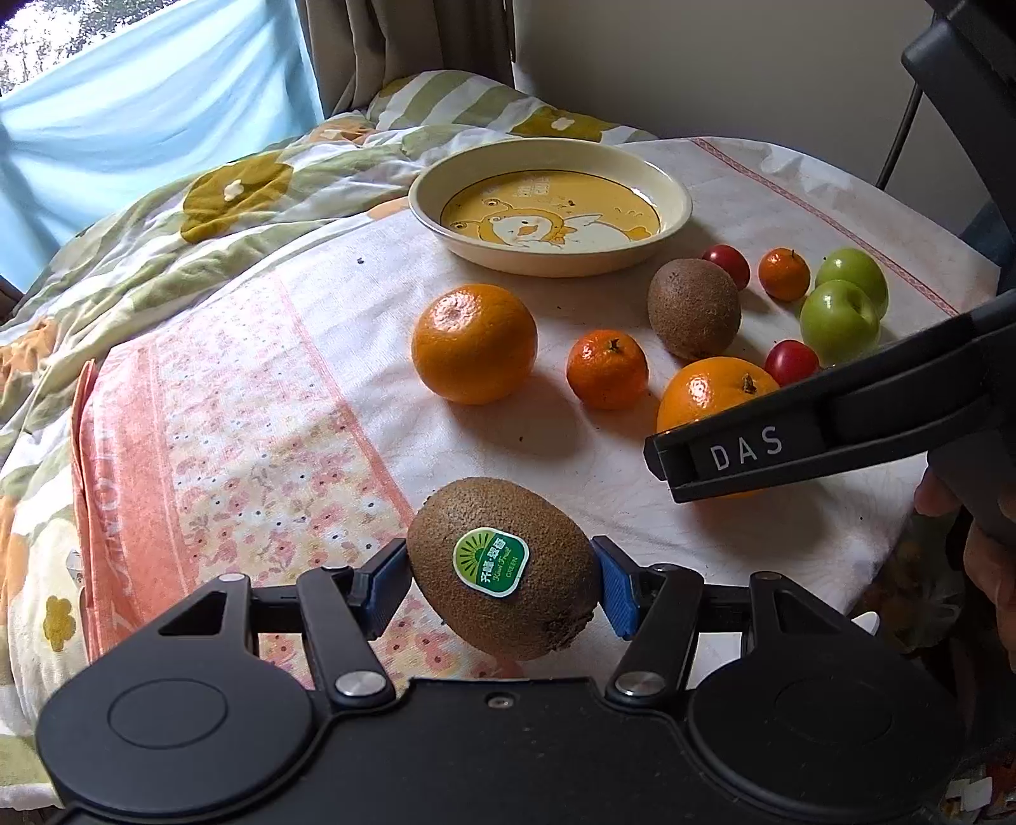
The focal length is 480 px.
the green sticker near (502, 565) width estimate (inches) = 0.8
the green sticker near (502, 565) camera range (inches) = 4.8
